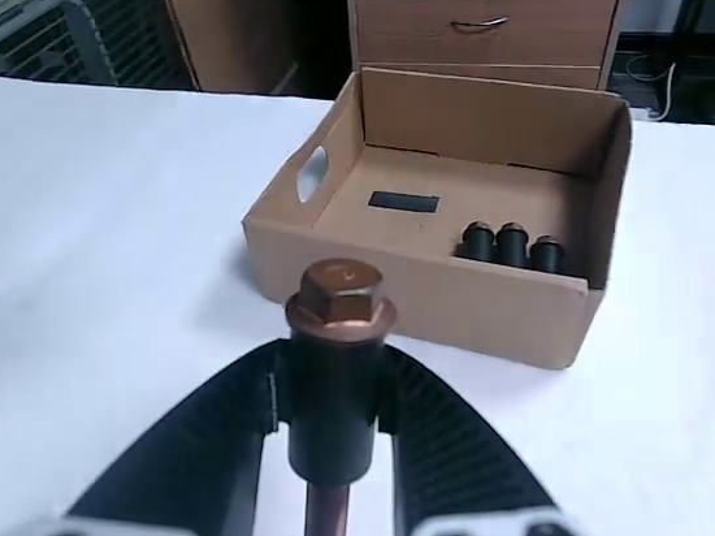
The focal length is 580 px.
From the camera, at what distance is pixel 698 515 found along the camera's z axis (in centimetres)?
25.3

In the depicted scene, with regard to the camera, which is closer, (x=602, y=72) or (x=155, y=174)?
(x=155, y=174)

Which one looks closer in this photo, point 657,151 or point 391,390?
point 391,390

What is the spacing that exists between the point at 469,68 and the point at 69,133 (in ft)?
3.212

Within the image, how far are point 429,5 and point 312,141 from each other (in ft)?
3.260

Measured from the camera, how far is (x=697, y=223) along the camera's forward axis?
39.1cm

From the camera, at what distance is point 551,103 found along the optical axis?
0.407m

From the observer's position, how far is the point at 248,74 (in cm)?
148.9

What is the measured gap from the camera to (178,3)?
118.4 cm

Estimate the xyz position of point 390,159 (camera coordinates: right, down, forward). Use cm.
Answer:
(2.7, -8.8, 47.6)

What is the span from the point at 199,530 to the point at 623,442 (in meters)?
0.255

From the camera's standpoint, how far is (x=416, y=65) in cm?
135.5

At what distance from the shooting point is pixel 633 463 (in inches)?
10.75

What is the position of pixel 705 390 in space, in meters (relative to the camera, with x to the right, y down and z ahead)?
(0.176, 0.062, 0.298)

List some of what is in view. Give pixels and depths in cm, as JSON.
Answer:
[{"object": "black sleeve", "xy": [329, 418], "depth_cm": 12.8}, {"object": "cardboard box", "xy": [449, 288], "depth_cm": 29.9}, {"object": "copper bolt", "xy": [339, 301], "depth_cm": 11.7}]

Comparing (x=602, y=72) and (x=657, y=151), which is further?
(x=602, y=72)

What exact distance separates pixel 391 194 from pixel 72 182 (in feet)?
0.899

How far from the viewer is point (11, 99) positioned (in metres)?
0.628
